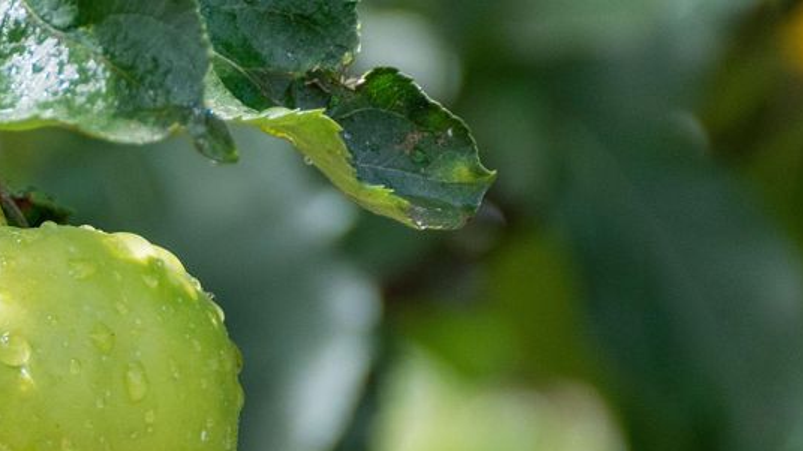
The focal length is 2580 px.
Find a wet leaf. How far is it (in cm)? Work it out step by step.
Location: (378, 144)
Opposite edges: (222, 93), (486, 189)
Span in pixels = √((486 − 222)² + (189 − 93)²) = 281 px
Physical span ≈ 3.9 cm
Depth = focal length × physical span ÷ span in pixels = 2580 × 3.9 ÷ 281 = 35.8 cm
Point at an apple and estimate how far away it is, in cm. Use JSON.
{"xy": [21, 424], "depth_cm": 34.6}
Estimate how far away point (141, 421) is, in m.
0.352
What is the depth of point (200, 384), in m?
0.360
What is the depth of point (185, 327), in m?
0.361
